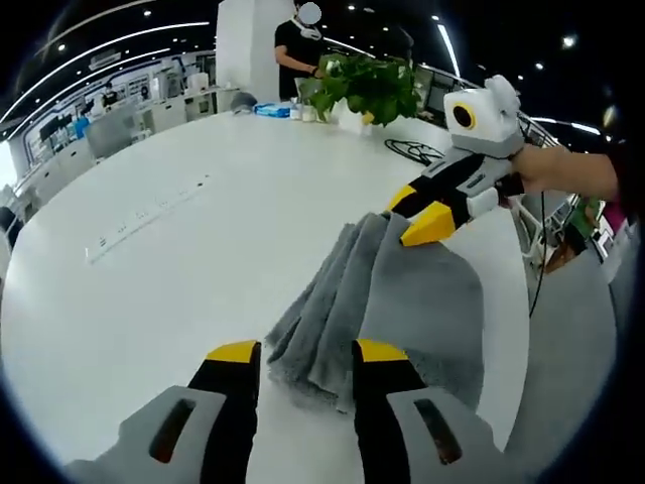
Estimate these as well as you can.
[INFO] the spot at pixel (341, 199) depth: 33 cm.
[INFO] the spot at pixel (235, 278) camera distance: 21 cm.
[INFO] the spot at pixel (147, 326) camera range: 15 cm.
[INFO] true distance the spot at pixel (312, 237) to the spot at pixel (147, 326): 22 cm.
